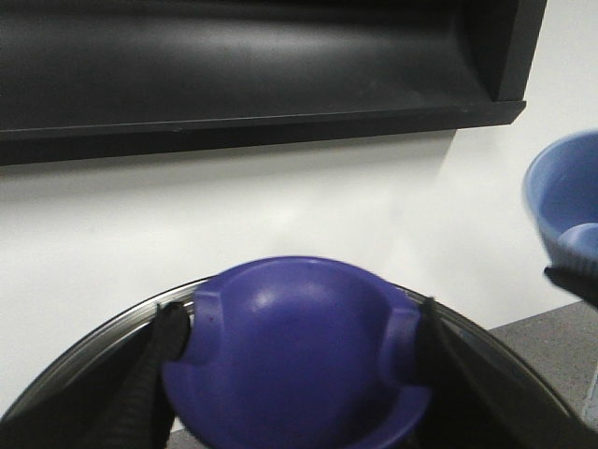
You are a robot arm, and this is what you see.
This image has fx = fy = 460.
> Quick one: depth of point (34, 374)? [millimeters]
approximately 385 millimeters
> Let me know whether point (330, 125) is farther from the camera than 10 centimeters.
yes
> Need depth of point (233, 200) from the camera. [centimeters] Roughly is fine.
approximately 41 centimeters
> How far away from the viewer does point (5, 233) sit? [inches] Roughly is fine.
approximately 13 inches
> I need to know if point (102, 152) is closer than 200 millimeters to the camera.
no
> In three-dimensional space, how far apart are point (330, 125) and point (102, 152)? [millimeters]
approximately 165 millimeters
